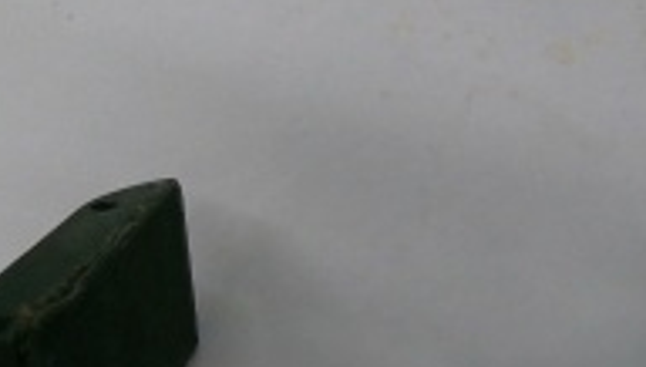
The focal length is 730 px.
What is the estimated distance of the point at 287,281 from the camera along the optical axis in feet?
0.354

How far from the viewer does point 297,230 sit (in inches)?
4.38

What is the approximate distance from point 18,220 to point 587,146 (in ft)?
0.277

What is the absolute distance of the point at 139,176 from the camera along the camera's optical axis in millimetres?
118

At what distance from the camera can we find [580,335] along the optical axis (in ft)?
0.325

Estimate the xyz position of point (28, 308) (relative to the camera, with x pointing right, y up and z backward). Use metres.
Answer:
(-0.025, -0.011, -0.066)

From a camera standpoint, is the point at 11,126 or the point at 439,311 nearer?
the point at 439,311

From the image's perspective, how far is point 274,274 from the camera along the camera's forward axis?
109 mm

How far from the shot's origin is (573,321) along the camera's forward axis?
0.100 metres

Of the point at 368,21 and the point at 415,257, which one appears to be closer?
the point at 415,257

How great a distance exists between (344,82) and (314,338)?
4.3cm

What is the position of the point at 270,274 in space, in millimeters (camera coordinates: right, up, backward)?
(-7, -13, -109)

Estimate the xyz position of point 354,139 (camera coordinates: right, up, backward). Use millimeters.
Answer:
(5, 7, -117)

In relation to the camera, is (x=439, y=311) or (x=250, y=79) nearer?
(x=439, y=311)

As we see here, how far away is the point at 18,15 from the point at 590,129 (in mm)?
101

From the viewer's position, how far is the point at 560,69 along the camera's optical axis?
0.120 m

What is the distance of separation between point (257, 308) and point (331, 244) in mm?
14

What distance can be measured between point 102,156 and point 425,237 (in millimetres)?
53

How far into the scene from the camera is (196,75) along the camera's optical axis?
0.413 feet

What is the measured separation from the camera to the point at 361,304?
0.344 ft
